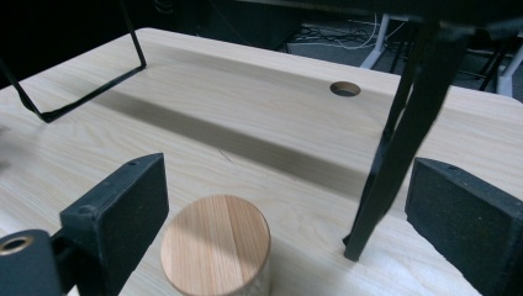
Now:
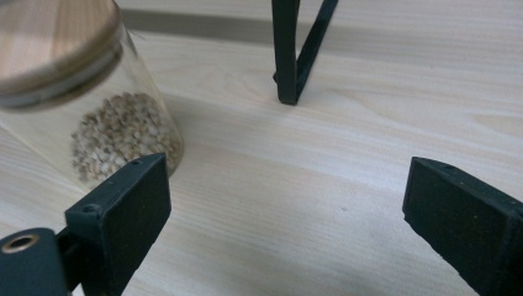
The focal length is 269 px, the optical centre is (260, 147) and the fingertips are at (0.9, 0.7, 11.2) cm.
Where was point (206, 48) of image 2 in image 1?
[282, 183]
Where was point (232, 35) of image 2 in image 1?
[301, 172]
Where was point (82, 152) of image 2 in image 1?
out of view
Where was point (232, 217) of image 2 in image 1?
out of view
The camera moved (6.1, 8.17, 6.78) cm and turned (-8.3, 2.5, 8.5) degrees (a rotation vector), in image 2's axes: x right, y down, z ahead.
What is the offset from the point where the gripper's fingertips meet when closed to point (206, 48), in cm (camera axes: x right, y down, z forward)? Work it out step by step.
Same point in image 1: (282, 183)
Lens distortion: small
Without the rotation = (282, 183) rotated by (8.3, -2.5, -8.5) degrees = (272, 141)
Parallax in y = 141 − 48 = 93 px
Pixels from centre = 141 − 147 = -6 px
Depth = (focal length × move down − pixels from centre × move ahead) ÷ parallax = (269 × 8.17 − (-6) × 6.78) ÷ 93 = (2197.73 − (-40.68)) ÷ 93 = 2238.41 ÷ 93 = 24.1 cm
Right of the camera = (x − centre x) × depth ÷ focal length = (206 − 260) × 24.1 ÷ 269 = -4.8 cm
Down from the camera = (y − centre y) × depth ÷ focal length = (48 − 147) × 24.1 ÷ 269 = -8.9 cm
Offset = (right, down, depth) − fingertips = (-4.8, -8.9, 24.1) − (0.9, 0.7, 11.2) = (-5.7, -9.6, 12.9) cm
Between the fingers? no
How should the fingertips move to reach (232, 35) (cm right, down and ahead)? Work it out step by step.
Same point in image 1: (301, 172)
Lens distortion: small
Without the rotation = (301, 172) rotated by (8.3, -2.5, -8.5) degrees = (289, 128)
Parallax in y = 128 − 35 = 93 px
Pixels from centre = 128 − 147 = -19 px
Depth = (focal length × move down − pixels from centre × move ahead) ÷ parallax = (269 × 8.17 − (-19) × 6.78) ÷ 93 = (2197.73 − (-128.82)) ÷ 93 = 2326.55 ÷ 93 = 25.0 cm
Right of the camera ≈ -2.7 cm
Down from the camera ≈ -10.6 cm
Offset = (right, down, depth) − fingertips = (-2.7, -10.6, 25.0) − (0.9, 0.7, 11.2) = (-3.6, -11.3, 13.8) cm
Between the fingers? no
